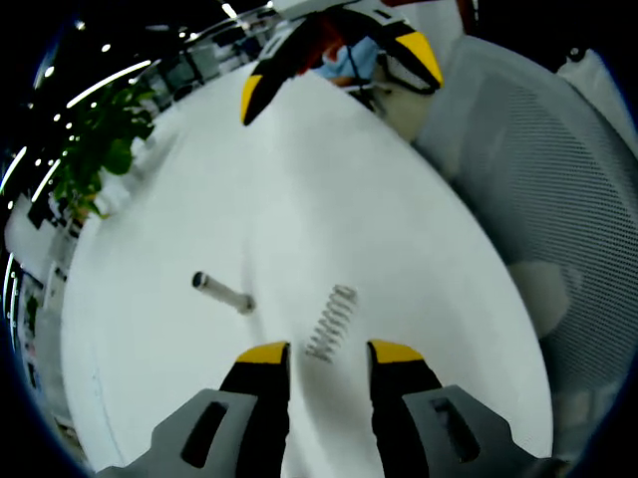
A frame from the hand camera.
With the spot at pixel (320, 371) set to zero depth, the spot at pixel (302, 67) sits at 3.0 centimeters.
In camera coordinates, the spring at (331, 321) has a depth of 13.8 centimeters.
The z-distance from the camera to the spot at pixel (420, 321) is 12.5 centimeters.
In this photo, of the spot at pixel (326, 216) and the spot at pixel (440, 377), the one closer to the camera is the spot at pixel (440, 377).
